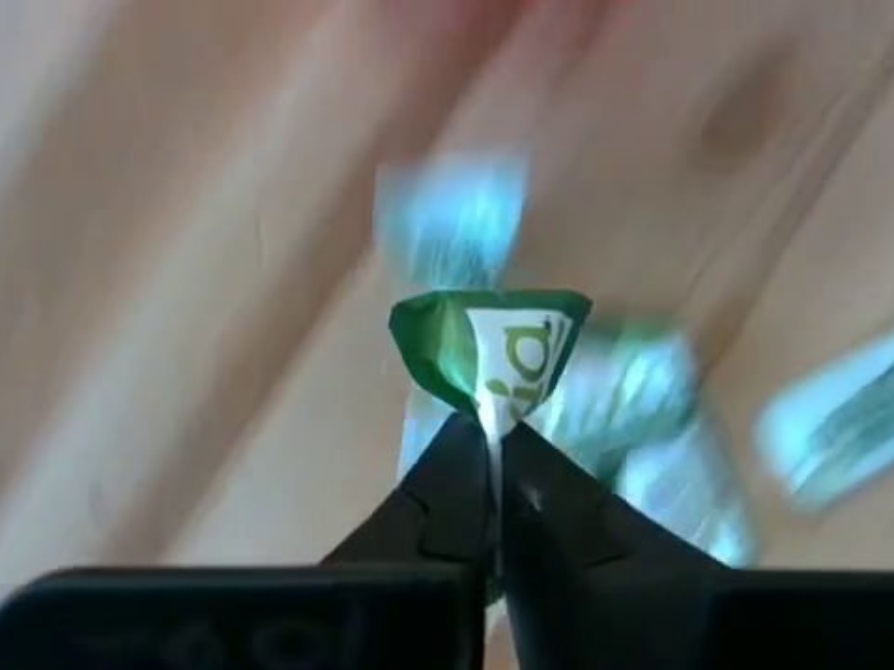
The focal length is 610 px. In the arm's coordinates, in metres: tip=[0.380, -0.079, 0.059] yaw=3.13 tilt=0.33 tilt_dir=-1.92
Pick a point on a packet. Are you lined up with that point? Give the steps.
Packet: pixel (492, 356)
Going straight down, the gripper lands at: (450, 403)
Offset right in the image ≈ -0.003 m
Offset up in the image ≈ 0.017 m
Image right, in the arm's axes = (cos(yaw), sin(yaw)) = (cos(3.13), sin(3.13)) = (-1.000, 0.012)
Image up, in the arm's axes = (-sin(yaw), cos(yaw)) = (-0.012, -1.000)
Move = offset right × image right + offset up × image up = -0.003 × (-1.000, 0.012) + 0.017 × (-0.012, -1.000) = (0.003, -0.017) m
Target = tip + move = (0.380, -0.079) + (0.003, -0.017) = (0.383, -0.096) m
Length of the move = √(0.003² + (-0.017)²) = 0.017 m
Lined up (within 0.02 m)? 0.017 < 0.02, so yes
